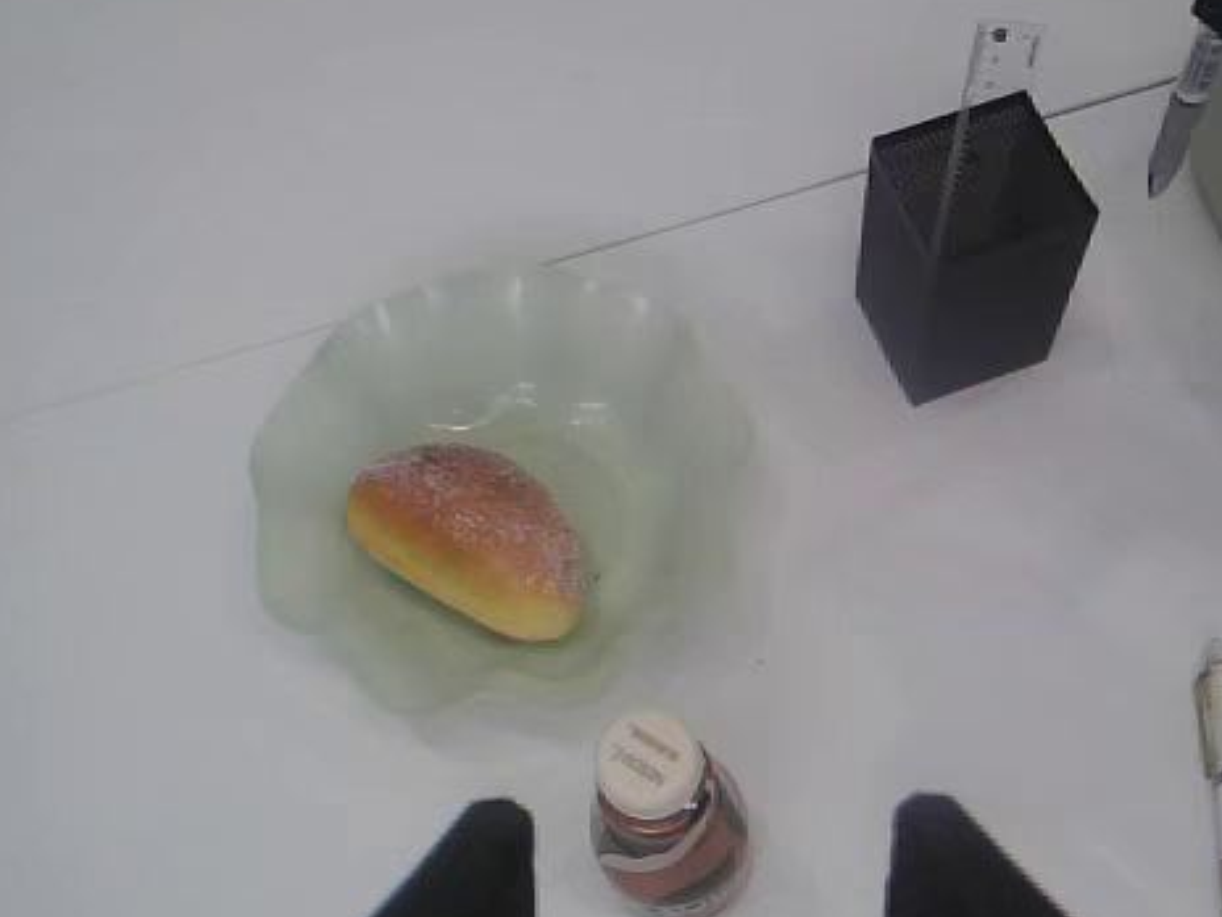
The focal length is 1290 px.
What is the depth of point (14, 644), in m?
0.597
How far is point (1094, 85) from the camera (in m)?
0.694
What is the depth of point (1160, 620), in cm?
56.6
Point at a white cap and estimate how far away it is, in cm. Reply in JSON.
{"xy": [651, 762], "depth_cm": 38.4}
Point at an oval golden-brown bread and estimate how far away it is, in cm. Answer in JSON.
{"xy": [449, 515], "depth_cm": 53.5}
